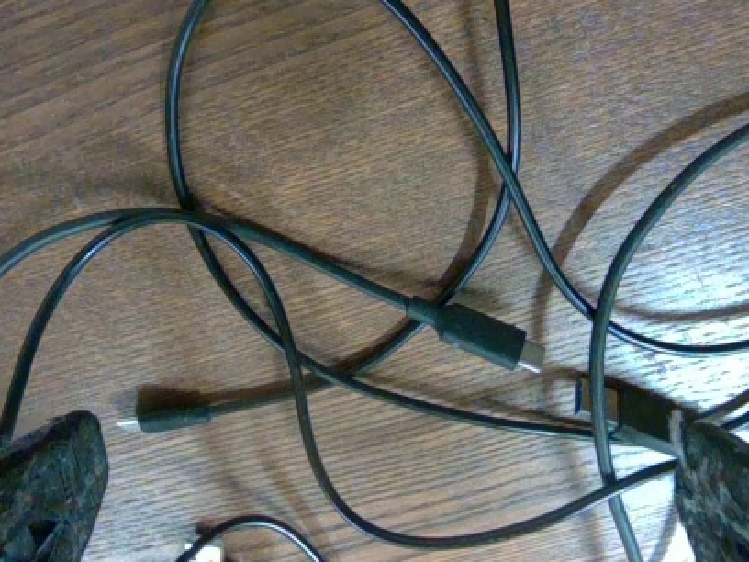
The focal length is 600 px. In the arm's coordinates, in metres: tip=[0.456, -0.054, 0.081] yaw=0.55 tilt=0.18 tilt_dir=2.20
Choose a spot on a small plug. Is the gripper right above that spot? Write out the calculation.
Small plug: pixel (472, 331)
Where the gripper would land: (402, 274)
Error right in the image ≈ 0.020 m
Error up in the image ≈ -0.015 m
Image right, in the arm's axes = (cos(yaw), sin(yaw)) = (cos(0.55), sin(0.55)) = (0.853, 0.523)
Image up, in the arm's axes = (-sin(yaw), cos(yaw)) = (-0.523, 0.853)
Move = error right * image right + error up * image up = 0.020 * (0.853, 0.523) + (-0.015) * (-0.523, 0.853) = (0.025, -0.002) m
New position = tip + move = (0.456, -0.054) + (0.025, -0.002) = (0.481, -0.056) m
Distance to move = sqrt(0.025^2 + (-0.002)^2) = 0.025 m
Lined up (within 0.02 m)? 0.025 >= 0.02, so no
